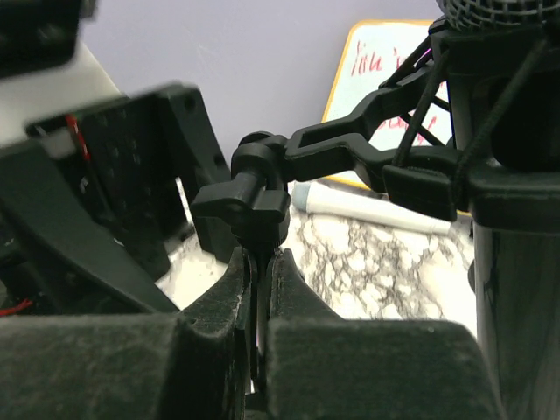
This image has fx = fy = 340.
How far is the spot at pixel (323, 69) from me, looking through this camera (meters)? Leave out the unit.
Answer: 0.638
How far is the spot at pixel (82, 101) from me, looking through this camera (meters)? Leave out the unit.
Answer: 0.155
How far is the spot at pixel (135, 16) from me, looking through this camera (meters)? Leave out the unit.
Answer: 0.530
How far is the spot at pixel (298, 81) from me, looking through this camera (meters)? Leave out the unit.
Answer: 0.642
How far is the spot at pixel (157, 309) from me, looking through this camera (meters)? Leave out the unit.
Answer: 0.130
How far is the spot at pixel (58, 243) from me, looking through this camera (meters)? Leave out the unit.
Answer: 0.121
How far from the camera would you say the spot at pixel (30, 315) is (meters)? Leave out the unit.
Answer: 0.407
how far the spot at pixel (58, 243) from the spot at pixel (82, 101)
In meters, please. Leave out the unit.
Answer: 0.072
